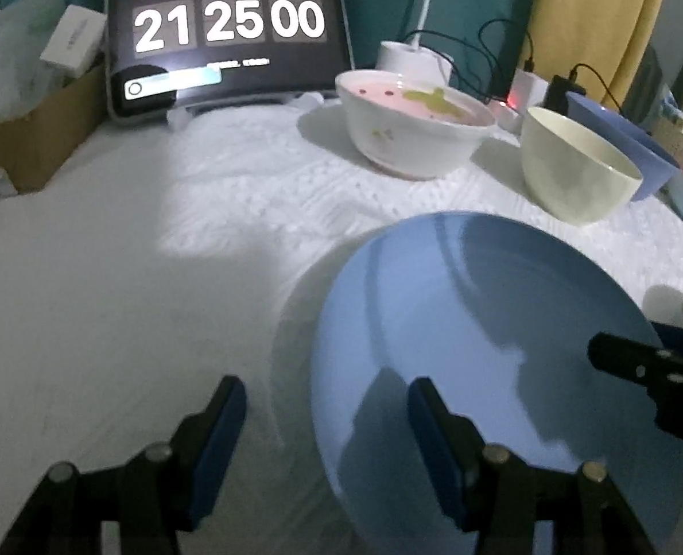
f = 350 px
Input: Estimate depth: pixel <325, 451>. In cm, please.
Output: 8.8 cm
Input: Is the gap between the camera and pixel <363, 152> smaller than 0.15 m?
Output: no
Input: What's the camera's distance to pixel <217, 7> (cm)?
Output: 24.8 cm
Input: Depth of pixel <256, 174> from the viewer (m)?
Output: 0.223 m
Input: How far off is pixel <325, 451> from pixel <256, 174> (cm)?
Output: 18.5 cm
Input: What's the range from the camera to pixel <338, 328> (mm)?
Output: 122 mm
